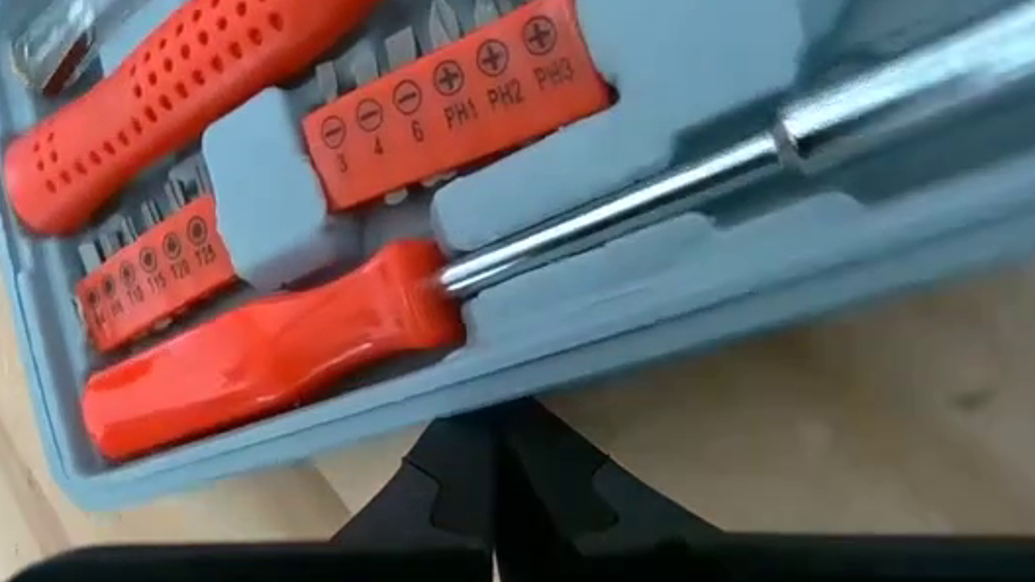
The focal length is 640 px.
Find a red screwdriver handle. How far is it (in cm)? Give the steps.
Position in the image: (259, 359)
Edges: (250, 304), (288, 407)
Size in pixels = √((288 − 250)² + (407 − 304)²) = 110 px
Real size ≈ 1.8 cm
Depth = focal length × real size ÷ size in pixels = 640 × 1.8 ÷ 110 = 10.5 cm
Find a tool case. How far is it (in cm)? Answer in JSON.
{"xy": [720, 26], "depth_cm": 7.5}
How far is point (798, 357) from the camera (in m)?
0.089
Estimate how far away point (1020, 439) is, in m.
0.077
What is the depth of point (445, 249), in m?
0.094
